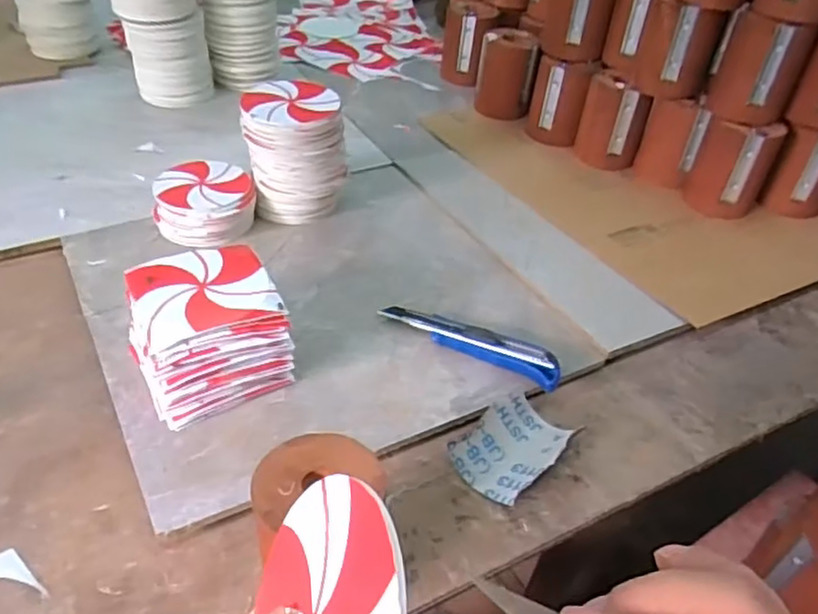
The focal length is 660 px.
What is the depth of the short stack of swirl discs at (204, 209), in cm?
71.4
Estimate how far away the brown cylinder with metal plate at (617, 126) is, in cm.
83.4
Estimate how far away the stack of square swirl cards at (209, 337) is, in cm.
53.8
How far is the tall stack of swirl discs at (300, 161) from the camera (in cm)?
71.5
